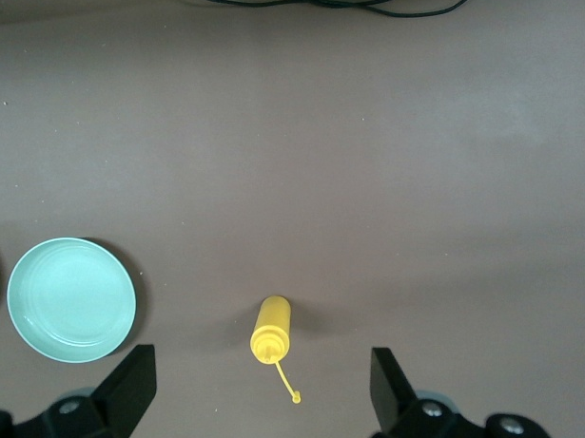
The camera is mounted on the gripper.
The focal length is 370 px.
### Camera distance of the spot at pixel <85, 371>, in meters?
0.595 m

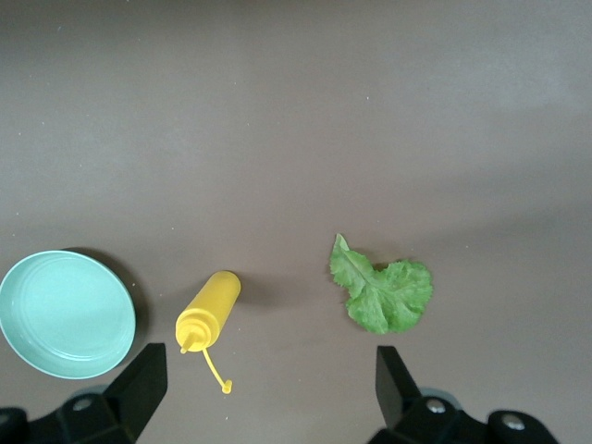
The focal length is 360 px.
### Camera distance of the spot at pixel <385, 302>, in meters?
0.513 m

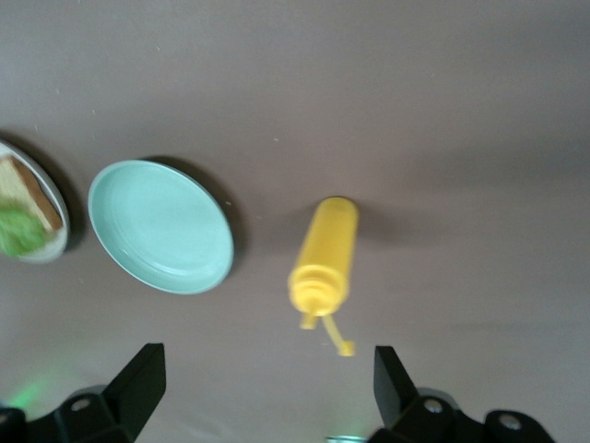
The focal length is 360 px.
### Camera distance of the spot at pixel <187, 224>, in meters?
0.471 m

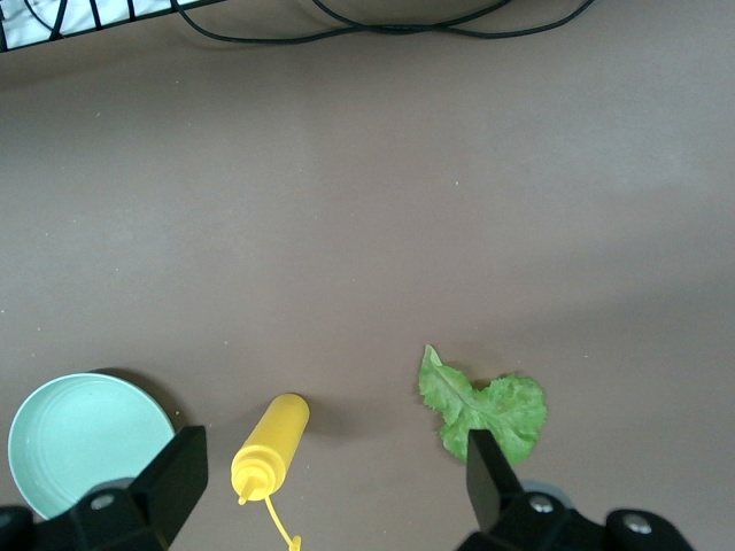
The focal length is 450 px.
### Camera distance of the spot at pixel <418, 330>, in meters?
0.508 m

